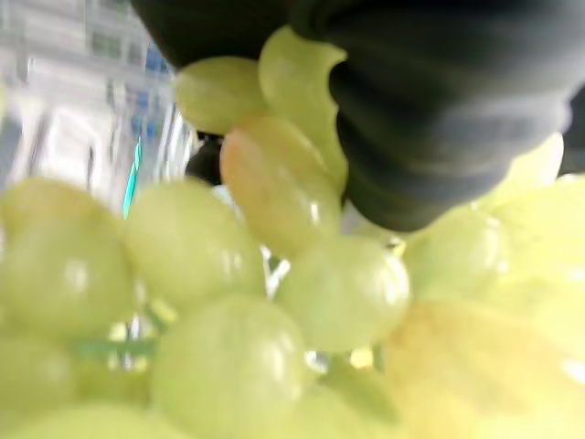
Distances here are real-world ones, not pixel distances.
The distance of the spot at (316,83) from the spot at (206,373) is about 7.6cm.
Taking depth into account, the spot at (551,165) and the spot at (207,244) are 11.1cm apart.
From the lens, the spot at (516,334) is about 7.6cm away.
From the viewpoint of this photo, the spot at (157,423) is 6.3cm away.
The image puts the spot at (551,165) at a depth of 9.4cm.
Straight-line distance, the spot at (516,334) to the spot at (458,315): 1.5cm.
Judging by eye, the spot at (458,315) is 8.0cm from the camera.
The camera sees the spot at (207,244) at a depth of 7.3cm.
